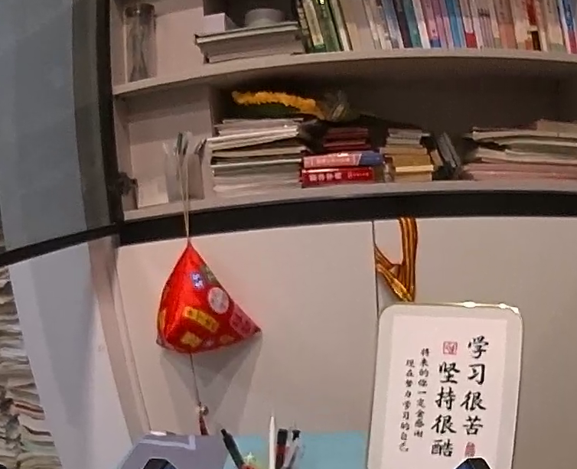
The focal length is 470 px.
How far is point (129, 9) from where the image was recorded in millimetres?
945

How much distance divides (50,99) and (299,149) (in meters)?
0.488

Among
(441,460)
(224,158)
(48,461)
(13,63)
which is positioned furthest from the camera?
(48,461)

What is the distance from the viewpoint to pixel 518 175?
2.871 ft

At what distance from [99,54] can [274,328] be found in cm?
68.4

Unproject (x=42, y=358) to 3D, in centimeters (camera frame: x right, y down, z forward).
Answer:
(-55.4, 24.8, 92.5)

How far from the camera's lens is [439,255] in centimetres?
84.1

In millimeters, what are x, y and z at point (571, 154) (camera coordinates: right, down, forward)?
(605, -205, 894)

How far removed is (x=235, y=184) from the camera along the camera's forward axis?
94.7 cm

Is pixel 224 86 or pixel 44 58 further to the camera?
pixel 224 86

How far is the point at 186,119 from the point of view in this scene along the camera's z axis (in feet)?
3.198

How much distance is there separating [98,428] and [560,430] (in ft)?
3.389

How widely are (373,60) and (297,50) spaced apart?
149 mm

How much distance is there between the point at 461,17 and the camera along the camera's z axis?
0.919 meters

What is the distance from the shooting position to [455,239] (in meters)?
0.833

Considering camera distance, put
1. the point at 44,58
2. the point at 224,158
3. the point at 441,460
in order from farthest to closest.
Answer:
1. the point at 224,158
2. the point at 44,58
3. the point at 441,460

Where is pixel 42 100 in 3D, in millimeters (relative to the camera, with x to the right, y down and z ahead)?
(-438, -262, 749)

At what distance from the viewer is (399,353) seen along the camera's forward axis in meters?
0.585

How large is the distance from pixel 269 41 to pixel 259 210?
341 mm

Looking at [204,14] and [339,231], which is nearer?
[339,231]

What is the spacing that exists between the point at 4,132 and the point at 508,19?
3.329 ft

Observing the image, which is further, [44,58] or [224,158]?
[224,158]

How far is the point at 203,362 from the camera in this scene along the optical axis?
3.062 ft
